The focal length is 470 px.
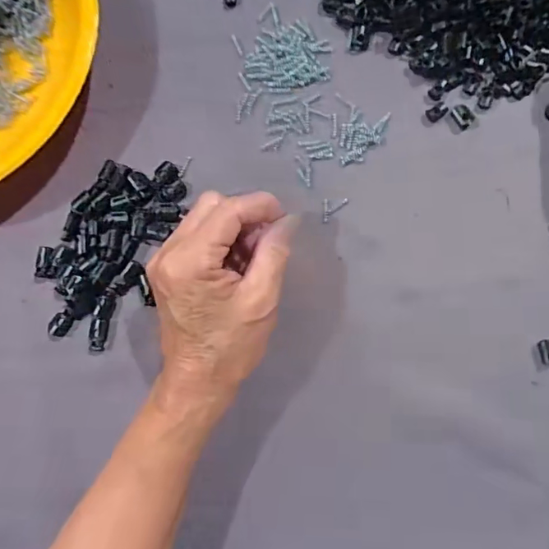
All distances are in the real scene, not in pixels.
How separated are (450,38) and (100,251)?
0.905 ft

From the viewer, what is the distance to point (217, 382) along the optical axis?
261 mm

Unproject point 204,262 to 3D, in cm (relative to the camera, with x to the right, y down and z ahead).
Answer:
(-3.6, -0.6, 25.1)

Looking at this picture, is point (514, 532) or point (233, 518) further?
point (233, 518)

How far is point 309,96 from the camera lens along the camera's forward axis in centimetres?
32.6

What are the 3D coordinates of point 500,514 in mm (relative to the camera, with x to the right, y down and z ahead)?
(126, 133, 261)

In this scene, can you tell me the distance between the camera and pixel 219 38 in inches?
13.45

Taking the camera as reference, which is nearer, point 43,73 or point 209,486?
point 209,486

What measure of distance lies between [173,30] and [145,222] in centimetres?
14.7

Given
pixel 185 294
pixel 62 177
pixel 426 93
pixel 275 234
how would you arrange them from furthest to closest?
pixel 62 177 > pixel 426 93 > pixel 275 234 > pixel 185 294

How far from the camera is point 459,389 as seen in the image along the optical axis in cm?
28.0

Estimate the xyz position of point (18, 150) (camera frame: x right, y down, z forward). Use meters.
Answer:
(-0.175, -0.085, 0.337)

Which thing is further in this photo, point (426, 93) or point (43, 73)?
point (43, 73)

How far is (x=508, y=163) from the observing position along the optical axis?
0.301m

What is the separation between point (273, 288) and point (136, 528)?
145 mm

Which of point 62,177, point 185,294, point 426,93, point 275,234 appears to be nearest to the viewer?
point 185,294

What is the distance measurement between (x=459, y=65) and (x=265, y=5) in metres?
0.146

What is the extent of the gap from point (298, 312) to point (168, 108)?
0.175 metres

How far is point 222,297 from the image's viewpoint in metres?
0.255

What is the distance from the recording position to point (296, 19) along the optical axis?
13.12 inches

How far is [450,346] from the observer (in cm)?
28.4

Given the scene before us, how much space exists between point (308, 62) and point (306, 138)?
56 millimetres

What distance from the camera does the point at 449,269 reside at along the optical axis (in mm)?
293
